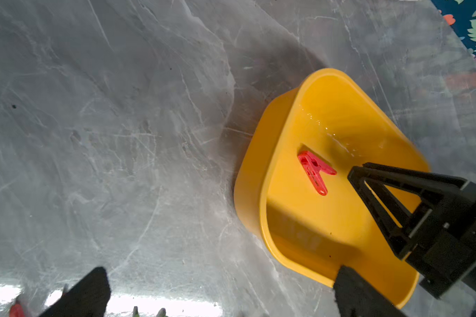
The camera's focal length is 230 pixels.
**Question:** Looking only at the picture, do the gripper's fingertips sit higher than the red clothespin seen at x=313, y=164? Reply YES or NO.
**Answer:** NO

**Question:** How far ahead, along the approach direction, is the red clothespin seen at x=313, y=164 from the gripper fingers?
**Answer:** 16.5 centimeters

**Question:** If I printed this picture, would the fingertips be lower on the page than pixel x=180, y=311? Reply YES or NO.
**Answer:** NO

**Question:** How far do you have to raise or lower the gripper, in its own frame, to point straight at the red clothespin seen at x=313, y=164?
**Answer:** down: 4.9 centimeters

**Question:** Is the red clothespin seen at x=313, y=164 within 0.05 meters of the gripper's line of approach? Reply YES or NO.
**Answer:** NO

